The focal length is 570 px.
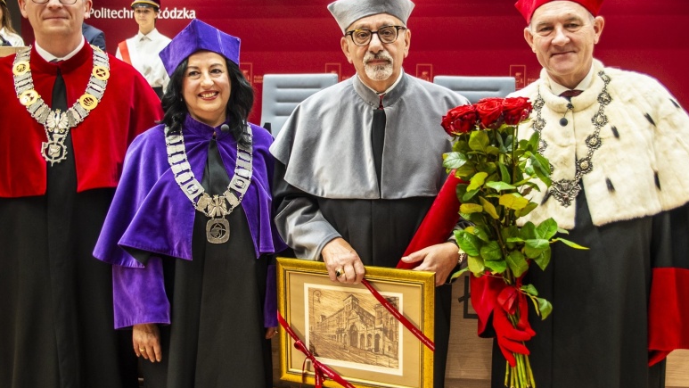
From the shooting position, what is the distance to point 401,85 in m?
1.61

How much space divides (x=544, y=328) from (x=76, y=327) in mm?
1338

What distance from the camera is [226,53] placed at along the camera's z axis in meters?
1.63

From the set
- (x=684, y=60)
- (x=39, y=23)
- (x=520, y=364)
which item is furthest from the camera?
(x=684, y=60)

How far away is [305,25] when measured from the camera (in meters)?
6.70

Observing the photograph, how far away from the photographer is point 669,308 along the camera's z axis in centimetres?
143

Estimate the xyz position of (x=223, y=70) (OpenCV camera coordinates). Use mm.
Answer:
(-347, -352, 1623)

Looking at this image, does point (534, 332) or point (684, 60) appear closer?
point (534, 332)

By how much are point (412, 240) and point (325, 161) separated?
32 cm

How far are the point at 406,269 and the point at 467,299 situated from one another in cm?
50

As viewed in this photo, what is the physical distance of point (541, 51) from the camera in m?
1.50

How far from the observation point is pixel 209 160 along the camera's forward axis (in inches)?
63.8

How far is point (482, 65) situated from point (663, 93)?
5306 millimetres

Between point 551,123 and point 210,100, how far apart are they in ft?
3.02

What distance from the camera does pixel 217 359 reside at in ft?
5.23

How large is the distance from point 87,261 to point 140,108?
1.65 feet

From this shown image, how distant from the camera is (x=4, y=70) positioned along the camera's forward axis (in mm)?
1750

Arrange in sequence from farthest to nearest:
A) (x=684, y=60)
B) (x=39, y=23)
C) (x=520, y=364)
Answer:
(x=684, y=60), (x=39, y=23), (x=520, y=364)

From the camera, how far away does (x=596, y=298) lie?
145 cm

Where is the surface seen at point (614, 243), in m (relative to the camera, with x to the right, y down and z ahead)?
(0.67, 0.12, 1.44)

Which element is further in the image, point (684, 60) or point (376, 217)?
point (684, 60)

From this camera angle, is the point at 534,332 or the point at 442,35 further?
the point at 442,35

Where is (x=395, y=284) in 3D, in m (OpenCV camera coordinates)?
(0.13, 0.22, 1.42)
